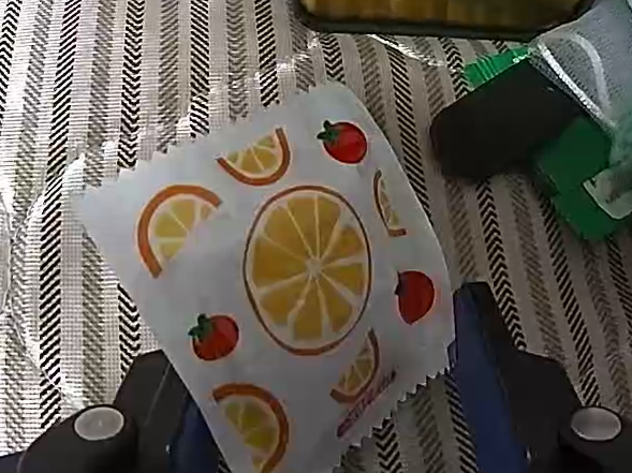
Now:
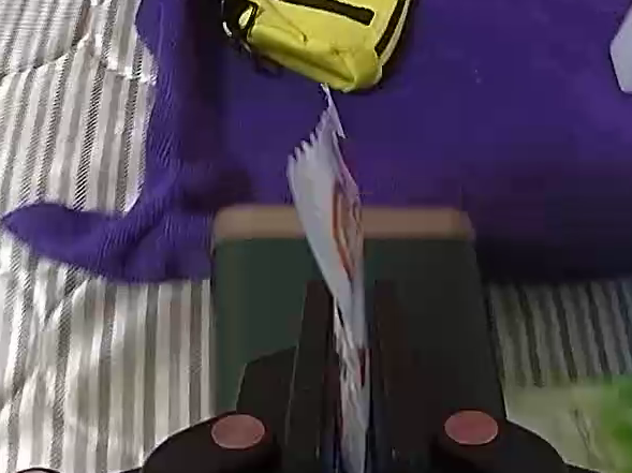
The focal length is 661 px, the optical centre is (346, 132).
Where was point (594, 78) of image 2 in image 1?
out of view
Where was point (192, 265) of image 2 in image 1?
out of view
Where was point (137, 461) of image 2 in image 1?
out of view
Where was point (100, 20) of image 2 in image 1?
out of view
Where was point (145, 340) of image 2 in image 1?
out of view
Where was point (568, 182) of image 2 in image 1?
out of view
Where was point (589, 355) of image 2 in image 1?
out of view
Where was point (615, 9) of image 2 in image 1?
out of view
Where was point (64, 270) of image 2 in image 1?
out of view
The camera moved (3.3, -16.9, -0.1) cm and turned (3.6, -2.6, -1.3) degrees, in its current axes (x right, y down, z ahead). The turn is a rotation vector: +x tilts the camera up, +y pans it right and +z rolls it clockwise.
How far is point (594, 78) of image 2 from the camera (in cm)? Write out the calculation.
Same point in image 1: out of view, so can't triangulate
Depth by eye ≈ 31.9 cm
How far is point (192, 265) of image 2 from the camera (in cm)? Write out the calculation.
Same point in image 1: out of view, so can't triangulate
Depth by eye ≈ 21.1 cm
